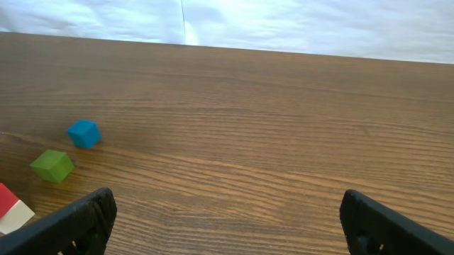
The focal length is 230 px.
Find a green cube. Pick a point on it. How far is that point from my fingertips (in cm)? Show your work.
Where the fingertips would meet: at (226, 201), depth ≈ 9.9 cm
Green cube: at (52, 166), depth ≈ 26.0 cm
Ahead = object depth − fingertip depth = 26.0 − 9.9 = 16.1 cm
Right of the fingertips ≈ -19.6 cm
Down from the fingertips ≈ 1.0 cm
Total distance = √(ahead² + right² + down²) = √(16.1² + (-19.6)² + 1.0²) = 25.4 cm
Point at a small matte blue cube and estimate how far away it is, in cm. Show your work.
Location: (84, 133)
Edges: (74, 143), (96, 125)
Size in the image = √((96 − 74)² + (143 − 125)²) = 28 px
Actual size ≈ 3.8 cm
Distance = focal length × actual size / size in the image = 230 × 3.8 / 28 = 31.2 cm
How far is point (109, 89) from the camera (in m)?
0.434
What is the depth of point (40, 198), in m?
0.257
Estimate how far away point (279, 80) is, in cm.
45.8
